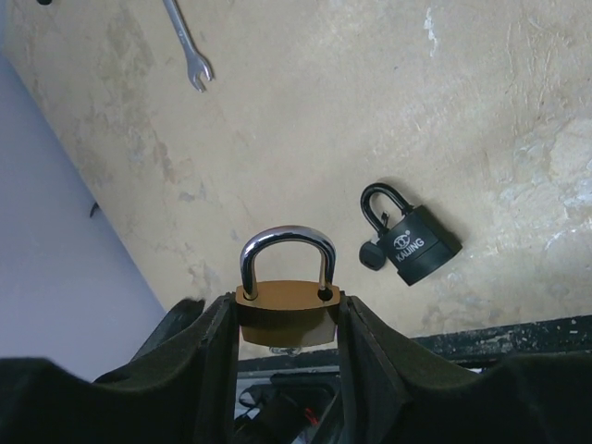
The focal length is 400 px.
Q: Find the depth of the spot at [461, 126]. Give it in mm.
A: 286 mm.
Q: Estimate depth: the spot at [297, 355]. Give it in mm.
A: 543 mm.
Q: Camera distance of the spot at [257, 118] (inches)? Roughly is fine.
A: 16 in.
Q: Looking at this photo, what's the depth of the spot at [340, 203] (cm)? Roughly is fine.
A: 38 cm.
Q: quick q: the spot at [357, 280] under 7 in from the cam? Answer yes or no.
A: No.
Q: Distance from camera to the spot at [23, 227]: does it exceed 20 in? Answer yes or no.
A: Yes.
